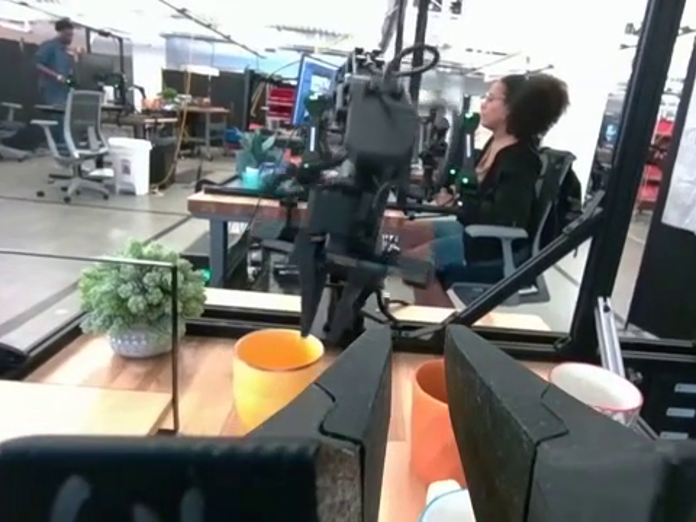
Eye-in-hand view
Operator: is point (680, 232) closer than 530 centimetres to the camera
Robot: yes
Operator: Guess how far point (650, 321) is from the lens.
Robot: Maybe 263.6 centimetres.
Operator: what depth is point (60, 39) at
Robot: 465.0 centimetres.
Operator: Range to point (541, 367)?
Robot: The depth is 67.3 centimetres.
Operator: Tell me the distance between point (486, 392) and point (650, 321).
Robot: Estimated: 312.9 centimetres.
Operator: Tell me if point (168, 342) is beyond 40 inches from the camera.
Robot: no
